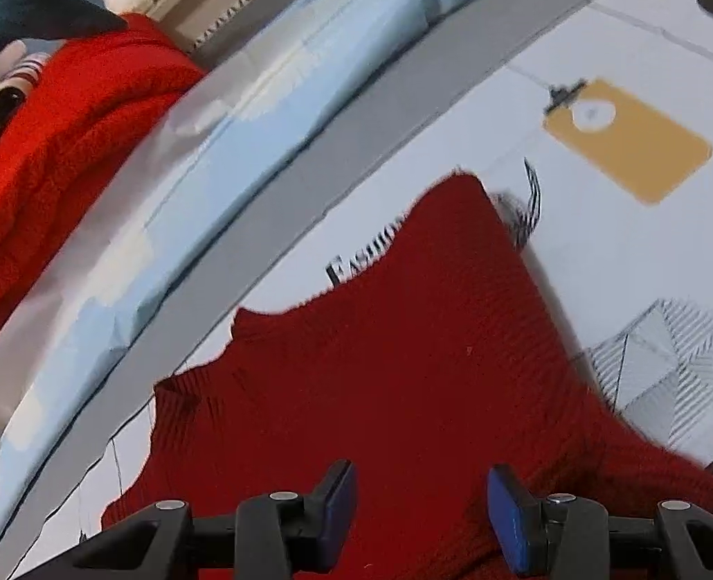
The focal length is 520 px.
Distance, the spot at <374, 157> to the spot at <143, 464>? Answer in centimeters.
33.0 centimeters.
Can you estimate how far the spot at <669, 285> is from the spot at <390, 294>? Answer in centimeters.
15.7 centimeters.
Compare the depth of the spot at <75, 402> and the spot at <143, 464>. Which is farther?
The spot at <75, 402>.
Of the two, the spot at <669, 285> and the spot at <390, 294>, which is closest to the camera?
The spot at <669, 285>.
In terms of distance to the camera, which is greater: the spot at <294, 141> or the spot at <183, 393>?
The spot at <294, 141>.
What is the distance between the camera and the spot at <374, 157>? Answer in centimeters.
43.3 centimeters.
